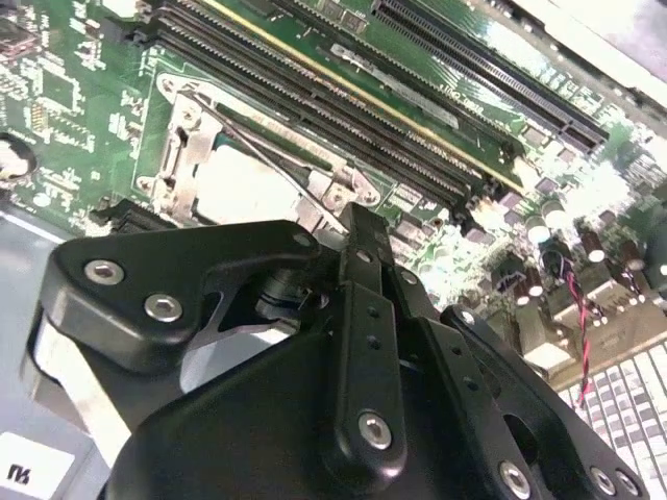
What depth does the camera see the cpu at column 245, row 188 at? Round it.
7 inches

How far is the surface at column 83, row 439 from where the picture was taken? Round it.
7 inches

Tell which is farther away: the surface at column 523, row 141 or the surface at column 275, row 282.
The surface at column 523, row 141

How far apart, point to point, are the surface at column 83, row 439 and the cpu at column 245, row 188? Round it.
5 inches

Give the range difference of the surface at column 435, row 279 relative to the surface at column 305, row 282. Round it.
4 inches

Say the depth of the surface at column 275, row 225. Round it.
5 inches

